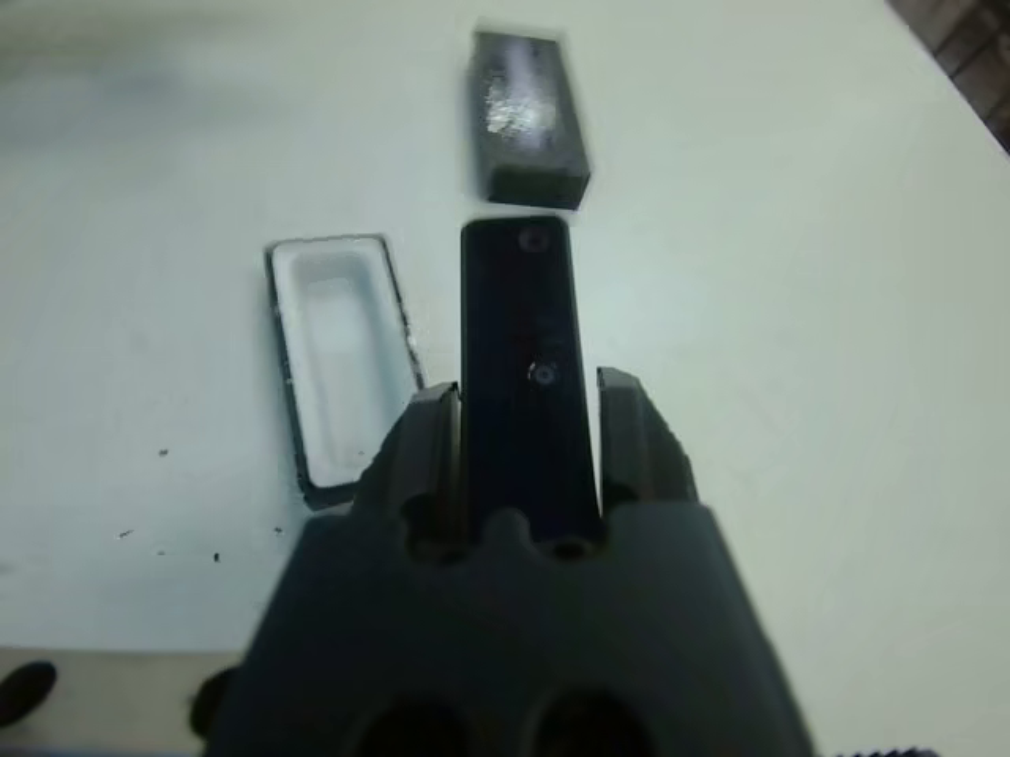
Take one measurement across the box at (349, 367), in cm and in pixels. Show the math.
Physical size ≈ 4.9 cm
Edges: (283, 378), (416, 357)
Size in pixels = √((416 - 283)² + (378 - 357)²) = 135 px
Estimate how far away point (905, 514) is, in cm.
24.3
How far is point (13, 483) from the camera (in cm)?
15.7
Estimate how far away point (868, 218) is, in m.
0.33
